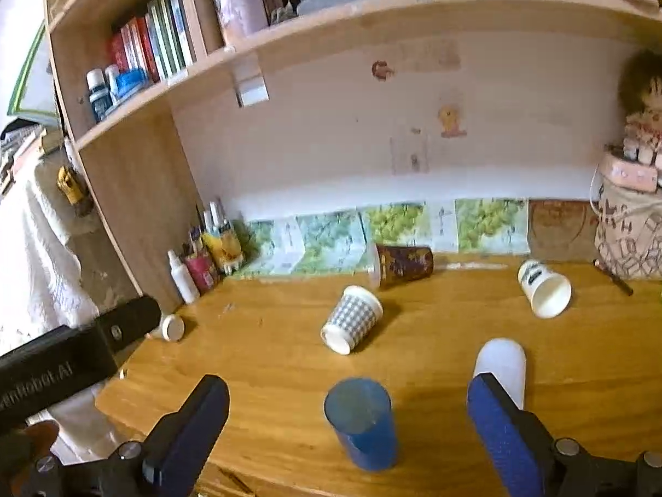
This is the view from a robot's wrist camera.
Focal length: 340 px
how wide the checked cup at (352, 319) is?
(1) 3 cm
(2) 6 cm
2
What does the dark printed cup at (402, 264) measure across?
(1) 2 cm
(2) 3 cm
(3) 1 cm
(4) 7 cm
4
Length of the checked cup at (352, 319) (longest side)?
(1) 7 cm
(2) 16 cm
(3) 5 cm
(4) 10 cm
4
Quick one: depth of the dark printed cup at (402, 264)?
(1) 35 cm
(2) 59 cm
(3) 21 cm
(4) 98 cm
2
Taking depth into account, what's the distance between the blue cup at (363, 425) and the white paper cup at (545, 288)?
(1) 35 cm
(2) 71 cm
1
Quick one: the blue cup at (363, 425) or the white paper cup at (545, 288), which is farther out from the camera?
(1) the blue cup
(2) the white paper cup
2
